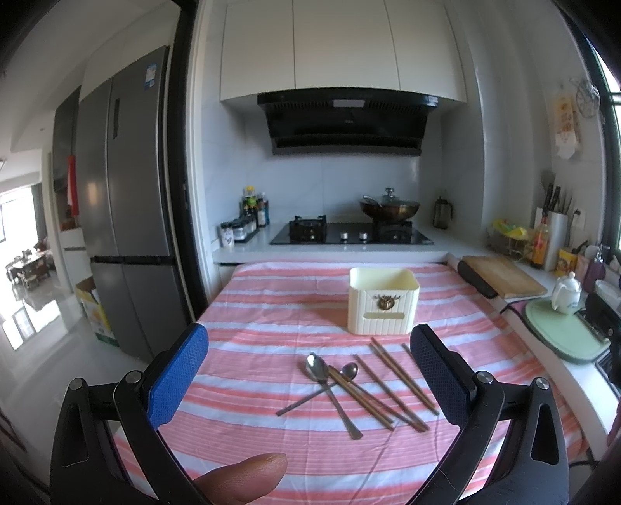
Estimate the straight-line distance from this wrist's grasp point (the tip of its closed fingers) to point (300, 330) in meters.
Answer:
0.464

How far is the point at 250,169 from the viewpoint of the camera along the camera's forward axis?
1427mm

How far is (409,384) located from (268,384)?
270 millimetres

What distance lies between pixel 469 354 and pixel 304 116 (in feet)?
4.129

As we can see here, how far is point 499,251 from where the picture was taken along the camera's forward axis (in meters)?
0.833

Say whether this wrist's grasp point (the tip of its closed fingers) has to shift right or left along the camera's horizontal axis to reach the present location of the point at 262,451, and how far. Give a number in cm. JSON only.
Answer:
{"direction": "left", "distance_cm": 6.8}

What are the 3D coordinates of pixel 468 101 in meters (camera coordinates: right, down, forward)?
(0.820, -0.796, 0.825)

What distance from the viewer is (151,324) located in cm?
112.5

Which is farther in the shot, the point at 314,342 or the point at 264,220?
the point at 264,220

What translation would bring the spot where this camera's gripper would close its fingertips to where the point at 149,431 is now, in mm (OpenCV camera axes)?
(-45, 15, -88)

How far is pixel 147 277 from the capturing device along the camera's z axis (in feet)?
3.354

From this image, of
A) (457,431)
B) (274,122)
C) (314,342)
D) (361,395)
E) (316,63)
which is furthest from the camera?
(274,122)

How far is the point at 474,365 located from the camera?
38.8 centimetres

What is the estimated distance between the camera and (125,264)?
40.25 inches

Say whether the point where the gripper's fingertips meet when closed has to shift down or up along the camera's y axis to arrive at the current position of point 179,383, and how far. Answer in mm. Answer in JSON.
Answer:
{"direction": "down", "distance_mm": 17}

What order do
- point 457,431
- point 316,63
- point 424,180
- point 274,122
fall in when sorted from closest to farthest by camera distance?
point 457,431 < point 316,63 < point 274,122 < point 424,180

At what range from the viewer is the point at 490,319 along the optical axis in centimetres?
50.8

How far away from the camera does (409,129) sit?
1119 millimetres

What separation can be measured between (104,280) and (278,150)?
4.475ft

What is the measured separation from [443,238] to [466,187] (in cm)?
31.6

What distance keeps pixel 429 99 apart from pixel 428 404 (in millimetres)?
1226

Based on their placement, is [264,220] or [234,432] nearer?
[234,432]

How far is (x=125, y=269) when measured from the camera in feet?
3.389

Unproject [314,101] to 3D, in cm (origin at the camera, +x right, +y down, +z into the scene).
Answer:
(3.0, -74.8, 97.6)

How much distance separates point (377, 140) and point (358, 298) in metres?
1.064

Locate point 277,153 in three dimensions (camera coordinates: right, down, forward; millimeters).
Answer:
(-186, -615, 1326)

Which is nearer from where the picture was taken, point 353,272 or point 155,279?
point 353,272
